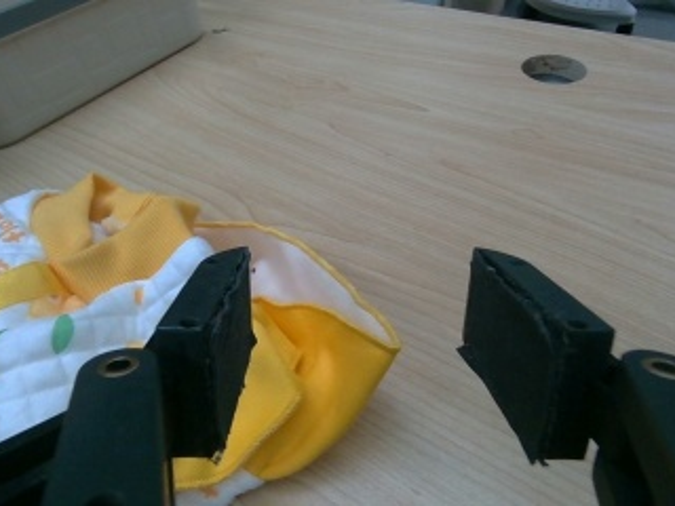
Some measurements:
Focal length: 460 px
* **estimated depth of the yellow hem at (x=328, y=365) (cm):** 18.2
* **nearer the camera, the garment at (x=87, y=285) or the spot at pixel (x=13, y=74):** garment at (x=87, y=285)
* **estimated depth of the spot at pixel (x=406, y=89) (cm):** 37.3
